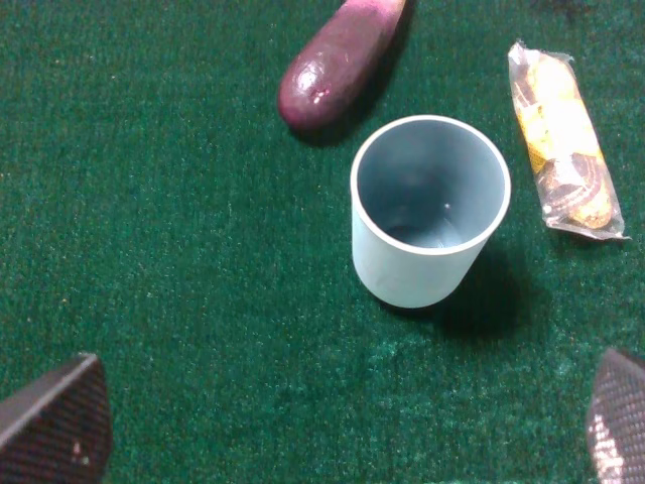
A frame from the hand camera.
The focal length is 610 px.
What is the depth value of the pale blue cup? I need it in millimeters.
365 mm
Can the camera see the wrapped snack right now? (Y/N)
Y
I need the actual distance from the spot at pixel (x=88, y=338) to the spot at pixel (x=606, y=290), not the on-screen one. I need it in millimeters.
308 mm
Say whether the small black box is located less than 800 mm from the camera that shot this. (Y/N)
No small black box in view
how far away is the spot at pixel (x=272, y=314) from the spot at pixel (x=350, y=355)
I need it in millimeters.
52 mm
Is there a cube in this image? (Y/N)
N
